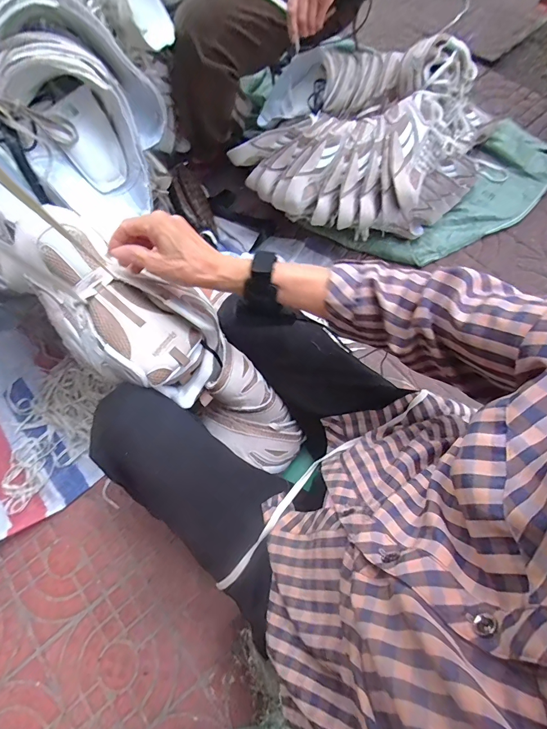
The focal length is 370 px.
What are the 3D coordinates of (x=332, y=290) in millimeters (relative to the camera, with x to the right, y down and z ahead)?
(56, -70, 350)

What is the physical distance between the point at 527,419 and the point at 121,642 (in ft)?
2.915

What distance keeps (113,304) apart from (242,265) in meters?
0.157

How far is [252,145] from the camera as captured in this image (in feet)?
2.784

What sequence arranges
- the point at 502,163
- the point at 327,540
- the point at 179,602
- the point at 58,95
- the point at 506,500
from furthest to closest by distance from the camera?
the point at 502,163, the point at 179,602, the point at 58,95, the point at 327,540, the point at 506,500

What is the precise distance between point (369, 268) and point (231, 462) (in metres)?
0.289

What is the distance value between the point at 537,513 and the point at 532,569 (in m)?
0.028

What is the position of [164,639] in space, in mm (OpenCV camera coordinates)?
(-220, 555, 747)

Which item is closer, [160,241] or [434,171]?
[160,241]

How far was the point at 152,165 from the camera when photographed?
77.5 centimetres

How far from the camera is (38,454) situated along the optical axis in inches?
35.46

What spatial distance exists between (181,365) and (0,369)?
2.573 feet

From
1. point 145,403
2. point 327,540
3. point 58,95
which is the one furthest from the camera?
point 58,95

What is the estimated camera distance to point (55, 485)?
2.854ft

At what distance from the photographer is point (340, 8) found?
74.7 cm

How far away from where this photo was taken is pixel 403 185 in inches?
30.92

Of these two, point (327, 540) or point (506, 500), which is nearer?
point (506, 500)

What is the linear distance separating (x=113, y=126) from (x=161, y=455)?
499 mm

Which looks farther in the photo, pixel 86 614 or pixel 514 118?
pixel 514 118

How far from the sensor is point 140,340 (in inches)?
16.20

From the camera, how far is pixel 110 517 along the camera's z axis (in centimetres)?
84.9

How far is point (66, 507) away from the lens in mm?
860

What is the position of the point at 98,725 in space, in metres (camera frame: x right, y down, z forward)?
(-0.337, 0.697, 0.713)
